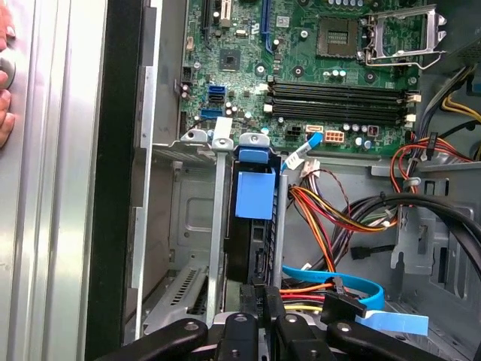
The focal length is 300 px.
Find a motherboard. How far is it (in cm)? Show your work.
Position in the image: (279, 67)
Edge pixels: (182, 71), (417, 78)
Span in pixels = √((417 − 182)² + (78 − 71)²) = 235 px
Actual span ≈ 24.4 cm
Depth = focal length × actual span / span in pixels = 300 × 24.4 / 235 = 31.1 cm
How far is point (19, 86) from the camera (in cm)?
33.6
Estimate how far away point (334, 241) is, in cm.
26.6
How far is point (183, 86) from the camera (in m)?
0.308
